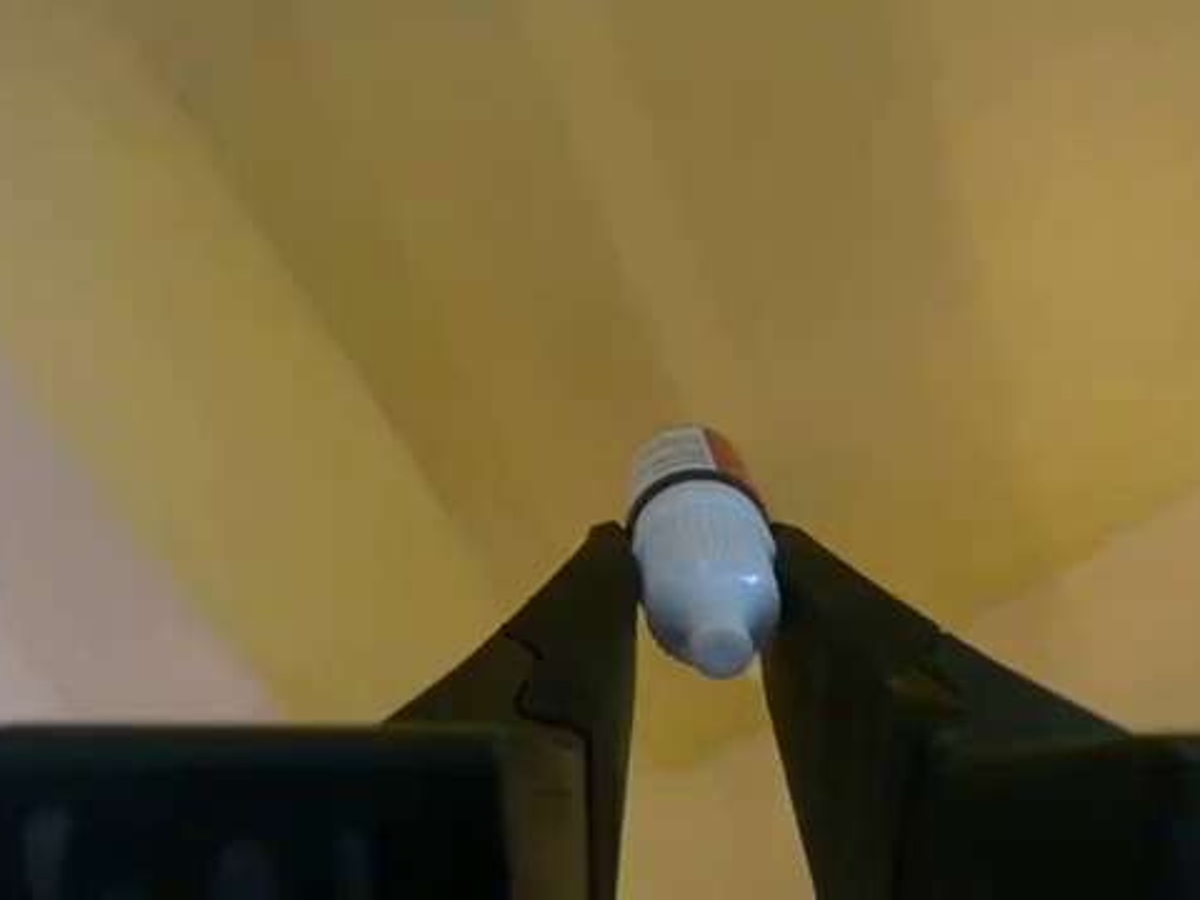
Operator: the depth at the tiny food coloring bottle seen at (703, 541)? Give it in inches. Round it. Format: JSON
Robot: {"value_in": 4}
